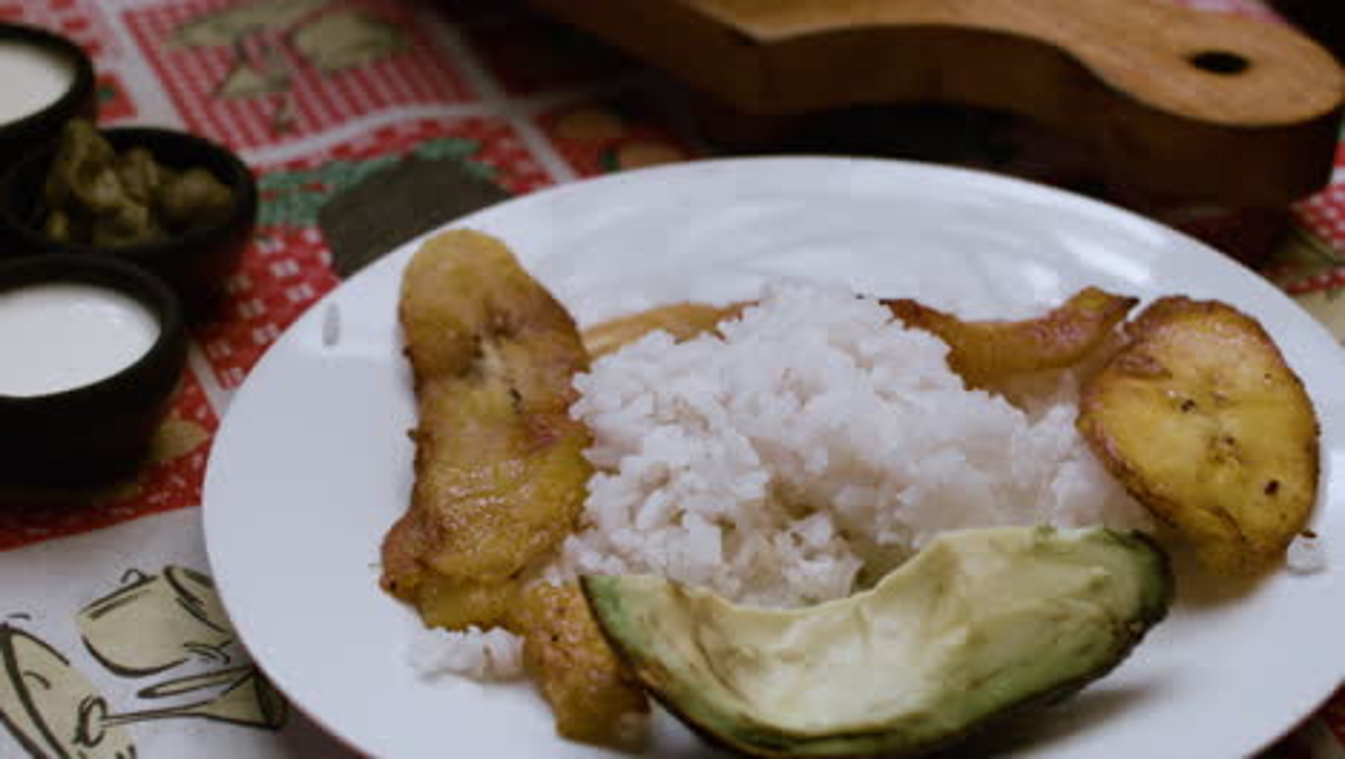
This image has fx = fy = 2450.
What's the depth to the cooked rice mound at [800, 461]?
approx. 17.9 inches
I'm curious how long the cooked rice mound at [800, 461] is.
approx. 5.1 inches
